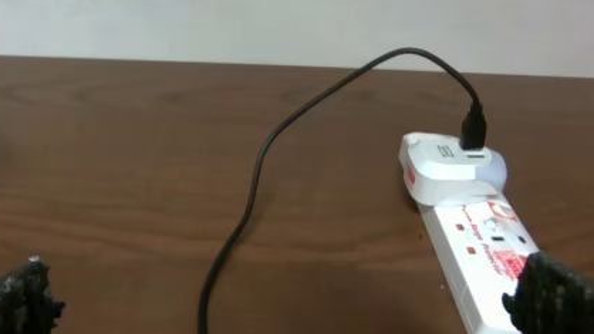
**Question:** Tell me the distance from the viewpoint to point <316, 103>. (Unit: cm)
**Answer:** About 49.3 cm

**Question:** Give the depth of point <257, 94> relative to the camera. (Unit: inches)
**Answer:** About 20.8 in

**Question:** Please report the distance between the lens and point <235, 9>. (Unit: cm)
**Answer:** About 56.3 cm

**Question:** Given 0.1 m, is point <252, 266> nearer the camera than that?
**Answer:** No

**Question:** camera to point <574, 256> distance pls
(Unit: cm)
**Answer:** About 34.1 cm

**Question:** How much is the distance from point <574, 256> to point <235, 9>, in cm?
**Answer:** About 43.9 cm

